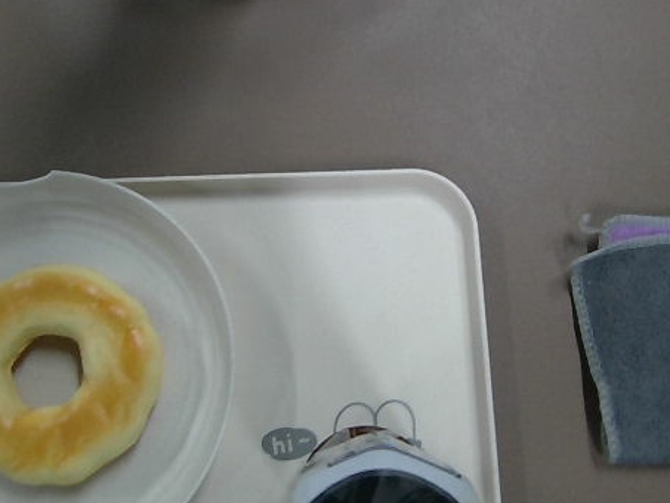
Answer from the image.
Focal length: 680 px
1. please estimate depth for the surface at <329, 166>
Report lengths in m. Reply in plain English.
It's roughly 0.381 metres from the lens.
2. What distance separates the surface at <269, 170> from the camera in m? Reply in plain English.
It's roughly 0.380 metres from the lens.
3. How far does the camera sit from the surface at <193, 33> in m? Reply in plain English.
That's 0.395 metres.
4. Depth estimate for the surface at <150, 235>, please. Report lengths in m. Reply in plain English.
Looks like 0.356 metres.
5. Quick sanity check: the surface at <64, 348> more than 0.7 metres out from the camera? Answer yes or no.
No.
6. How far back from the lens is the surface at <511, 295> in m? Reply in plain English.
It's roughly 0.367 metres from the lens.
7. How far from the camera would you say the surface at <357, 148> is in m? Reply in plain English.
Maybe 0.383 metres.
